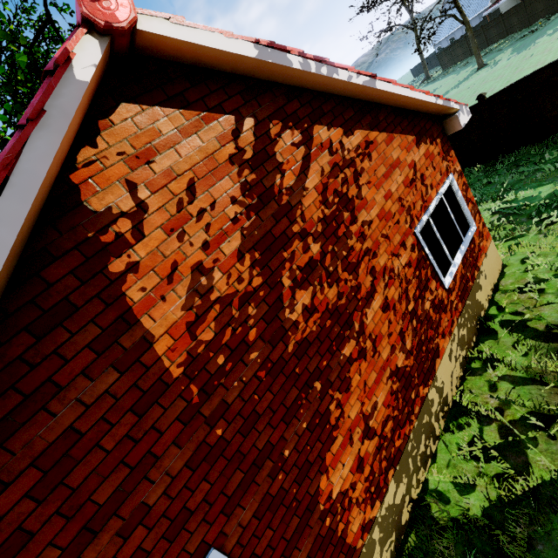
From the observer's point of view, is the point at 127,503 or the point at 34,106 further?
the point at 127,503

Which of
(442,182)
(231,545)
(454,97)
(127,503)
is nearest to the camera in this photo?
(127,503)

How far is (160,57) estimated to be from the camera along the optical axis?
267 centimetres

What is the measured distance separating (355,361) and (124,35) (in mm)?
4191

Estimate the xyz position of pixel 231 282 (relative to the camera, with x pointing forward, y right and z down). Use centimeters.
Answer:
(293, -50, 4)

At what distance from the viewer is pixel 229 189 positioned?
3000 millimetres

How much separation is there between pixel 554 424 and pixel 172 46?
6724 millimetres

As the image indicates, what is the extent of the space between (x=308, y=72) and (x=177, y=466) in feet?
14.6

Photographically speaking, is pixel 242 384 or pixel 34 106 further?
pixel 242 384

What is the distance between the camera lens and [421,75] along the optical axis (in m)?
58.1

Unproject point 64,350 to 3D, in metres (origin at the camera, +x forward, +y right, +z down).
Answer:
(2.14, -1.65, 0.55)

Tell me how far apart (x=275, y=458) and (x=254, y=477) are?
29cm

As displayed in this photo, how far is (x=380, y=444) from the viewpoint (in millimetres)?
4012

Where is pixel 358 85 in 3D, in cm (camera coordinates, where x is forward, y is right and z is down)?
(388, 111, -270)

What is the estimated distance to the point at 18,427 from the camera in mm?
1976

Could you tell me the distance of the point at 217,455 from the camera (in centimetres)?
273

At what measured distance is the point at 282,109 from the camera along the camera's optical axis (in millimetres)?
3467

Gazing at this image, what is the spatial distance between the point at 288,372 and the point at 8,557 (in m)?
2.50

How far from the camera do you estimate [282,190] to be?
11.1 feet

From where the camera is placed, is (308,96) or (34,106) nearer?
(34,106)

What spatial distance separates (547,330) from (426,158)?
12.6ft

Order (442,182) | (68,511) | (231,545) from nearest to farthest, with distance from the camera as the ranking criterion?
(68,511), (231,545), (442,182)

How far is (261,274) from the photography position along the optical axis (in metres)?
3.14
